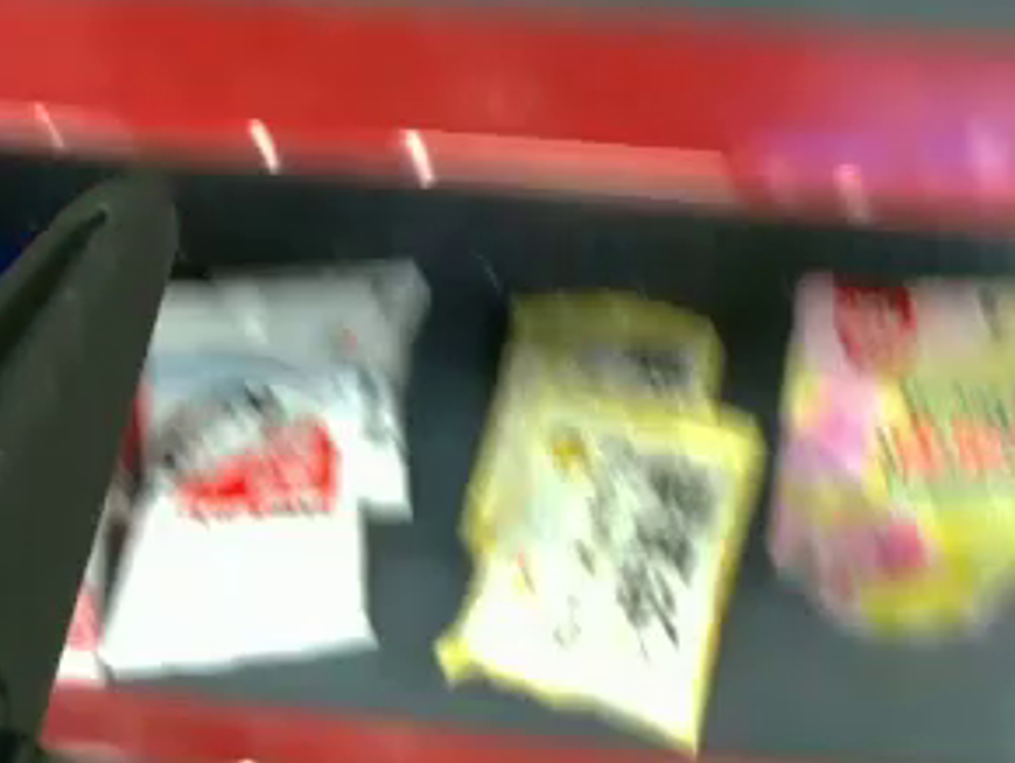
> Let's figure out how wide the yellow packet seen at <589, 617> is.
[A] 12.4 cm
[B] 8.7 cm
[A]
